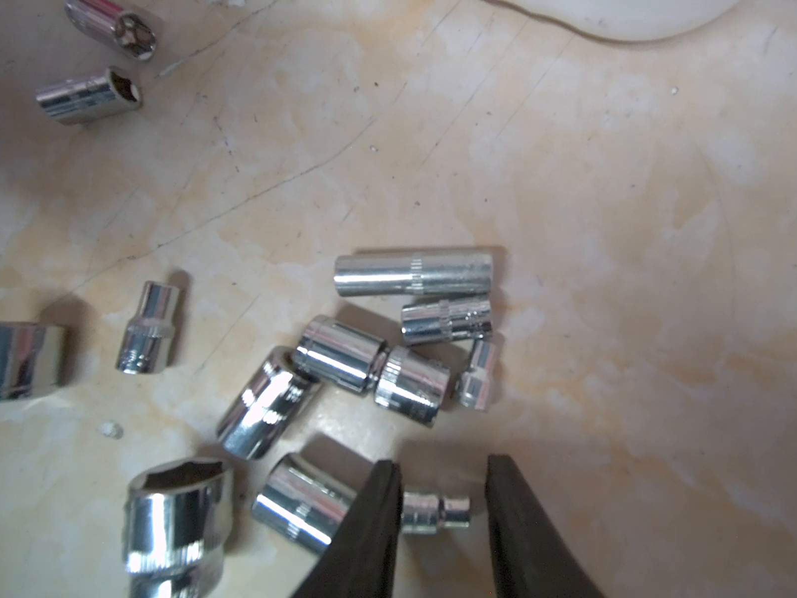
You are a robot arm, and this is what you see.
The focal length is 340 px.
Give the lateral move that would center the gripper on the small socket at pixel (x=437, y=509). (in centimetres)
left by 0.1 cm
